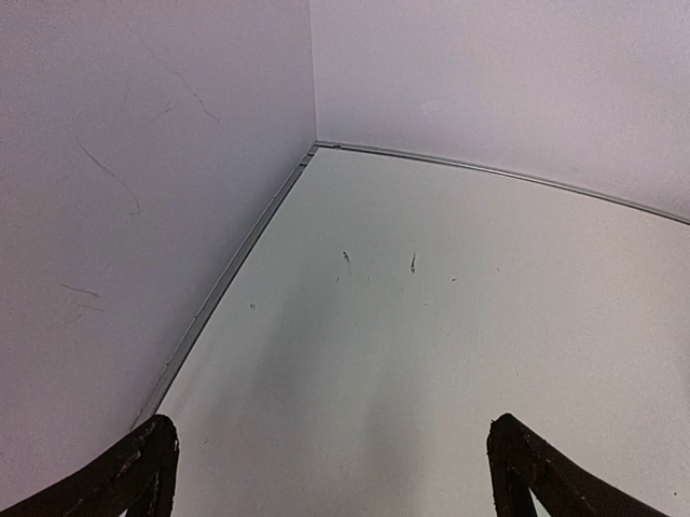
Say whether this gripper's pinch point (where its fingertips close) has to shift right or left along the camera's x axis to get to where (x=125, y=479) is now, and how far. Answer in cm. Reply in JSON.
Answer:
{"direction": "left", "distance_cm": 4.9}

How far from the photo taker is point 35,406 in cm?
15.4

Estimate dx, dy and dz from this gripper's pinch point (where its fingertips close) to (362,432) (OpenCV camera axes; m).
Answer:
(0.018, 0.070, 0.133)

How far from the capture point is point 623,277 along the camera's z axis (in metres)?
0.310

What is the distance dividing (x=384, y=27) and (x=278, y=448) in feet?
1.569

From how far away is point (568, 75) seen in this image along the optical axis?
0.375m

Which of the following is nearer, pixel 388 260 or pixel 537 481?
pixel 537 481

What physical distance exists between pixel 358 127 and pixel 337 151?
0.217 feet

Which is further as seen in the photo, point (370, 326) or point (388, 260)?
point (388, 260)

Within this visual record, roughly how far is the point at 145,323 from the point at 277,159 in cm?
25.4

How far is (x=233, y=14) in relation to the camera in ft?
0.945

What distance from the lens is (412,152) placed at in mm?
523

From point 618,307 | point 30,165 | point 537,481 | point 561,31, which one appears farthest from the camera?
point 561,31

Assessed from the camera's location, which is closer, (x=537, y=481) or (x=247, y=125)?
(x=537, y=481)

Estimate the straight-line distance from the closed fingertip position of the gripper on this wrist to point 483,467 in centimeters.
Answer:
17.1

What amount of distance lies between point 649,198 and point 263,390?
60.3 cm

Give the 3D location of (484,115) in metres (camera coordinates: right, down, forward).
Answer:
(0.205, -0.187, 0.453)

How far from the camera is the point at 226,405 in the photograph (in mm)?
243

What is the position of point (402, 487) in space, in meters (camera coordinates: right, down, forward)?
(0.042, 0.149, 0.198)

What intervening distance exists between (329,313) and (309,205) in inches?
5.86

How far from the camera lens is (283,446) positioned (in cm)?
22.1

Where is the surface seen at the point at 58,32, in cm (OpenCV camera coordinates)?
(-15.3, -12.1, 13.8)

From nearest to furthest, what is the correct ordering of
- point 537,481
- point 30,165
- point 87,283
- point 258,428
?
point 537,481
point 30,165
point 87,283
point 258,428

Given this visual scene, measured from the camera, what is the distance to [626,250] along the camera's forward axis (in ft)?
1.111

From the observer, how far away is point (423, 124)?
0.491 metres

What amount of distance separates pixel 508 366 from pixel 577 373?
0.208 feet

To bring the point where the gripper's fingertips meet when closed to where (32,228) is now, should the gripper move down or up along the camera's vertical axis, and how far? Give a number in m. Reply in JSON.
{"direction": "up", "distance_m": 0.064}
